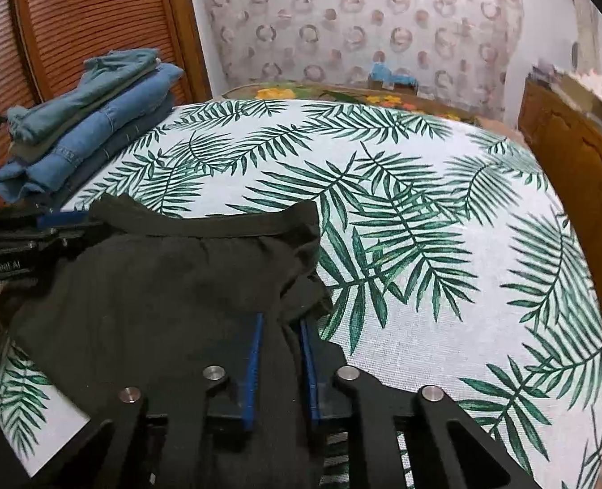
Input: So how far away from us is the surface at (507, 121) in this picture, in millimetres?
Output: around 1421 millimetres
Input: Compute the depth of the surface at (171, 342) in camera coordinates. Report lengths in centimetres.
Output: around 12.9 centimetres
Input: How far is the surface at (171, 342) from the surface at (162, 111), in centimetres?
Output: around 39.5 centimetres
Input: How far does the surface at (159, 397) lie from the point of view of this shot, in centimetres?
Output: around 6.4 centimetres
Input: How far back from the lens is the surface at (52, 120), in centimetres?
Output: around 21.9 centimetres
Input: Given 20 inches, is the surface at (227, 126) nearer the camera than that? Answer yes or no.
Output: yes
